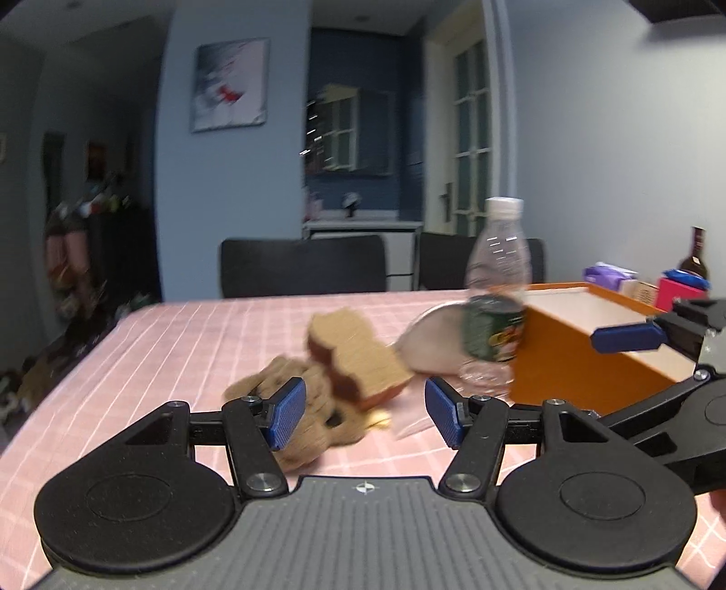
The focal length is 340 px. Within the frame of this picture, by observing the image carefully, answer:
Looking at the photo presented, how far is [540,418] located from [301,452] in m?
0.208

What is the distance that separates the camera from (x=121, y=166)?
9.445 ft

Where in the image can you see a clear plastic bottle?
[497,300]

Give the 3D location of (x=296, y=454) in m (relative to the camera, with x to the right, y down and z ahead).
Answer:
(-0.054, 0.119, 0.247)

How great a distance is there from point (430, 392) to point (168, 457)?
0.100 meters

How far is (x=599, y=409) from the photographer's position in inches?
9.19

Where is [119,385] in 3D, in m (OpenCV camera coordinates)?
(-0.329, 0.110, 0.357)

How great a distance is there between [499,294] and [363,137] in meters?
2.507

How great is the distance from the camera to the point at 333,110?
2316 mm

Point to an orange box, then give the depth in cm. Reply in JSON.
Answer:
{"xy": [586, 354], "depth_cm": 25.2}

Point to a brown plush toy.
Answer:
(313,409)

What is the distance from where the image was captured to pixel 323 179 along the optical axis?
8.139 ft

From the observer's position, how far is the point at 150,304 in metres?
2.970

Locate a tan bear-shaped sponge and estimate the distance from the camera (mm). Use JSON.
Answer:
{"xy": [359, 359], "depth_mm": 338}

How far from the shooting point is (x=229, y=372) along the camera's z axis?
1.386 feet

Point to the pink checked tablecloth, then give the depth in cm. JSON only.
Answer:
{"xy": [182, 345], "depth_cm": 49.0}

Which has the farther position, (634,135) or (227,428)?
(634,135)

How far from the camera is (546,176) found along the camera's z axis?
109.6 centimetres

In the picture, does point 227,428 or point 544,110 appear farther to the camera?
point 544,110

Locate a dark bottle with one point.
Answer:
(694, 254)

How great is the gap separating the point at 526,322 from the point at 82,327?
3021mm

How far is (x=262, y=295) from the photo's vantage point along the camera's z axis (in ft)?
2.530

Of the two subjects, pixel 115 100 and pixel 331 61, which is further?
pixel 115 100
